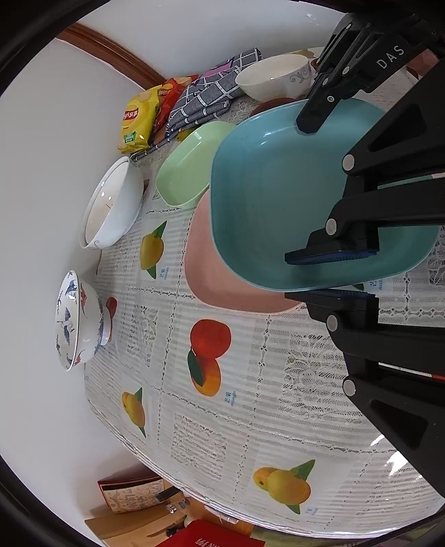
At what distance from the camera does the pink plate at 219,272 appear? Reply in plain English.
It's roughly 0.199 m from the lens.
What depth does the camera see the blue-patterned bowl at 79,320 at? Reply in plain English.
Depth: 0.233 m.
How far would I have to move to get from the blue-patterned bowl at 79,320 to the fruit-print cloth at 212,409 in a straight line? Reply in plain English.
That's roughly 0.219 m.
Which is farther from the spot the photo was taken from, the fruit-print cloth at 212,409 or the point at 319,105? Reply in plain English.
The fruit-print cloth at 212,409 is deeper.
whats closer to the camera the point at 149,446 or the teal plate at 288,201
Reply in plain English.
I'd say the teal plate at 288,201.
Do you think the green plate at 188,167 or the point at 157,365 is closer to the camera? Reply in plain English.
The point at 157,365 is closer to the camera.
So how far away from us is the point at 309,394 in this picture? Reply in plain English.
It's roughly 0.149 m from the lens.
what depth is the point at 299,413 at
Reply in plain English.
Around 0.148 m.
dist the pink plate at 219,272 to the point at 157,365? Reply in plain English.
~0.151 m
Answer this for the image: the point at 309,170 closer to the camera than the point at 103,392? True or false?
True.
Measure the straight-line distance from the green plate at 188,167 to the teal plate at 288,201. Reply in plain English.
About 0.229 m.
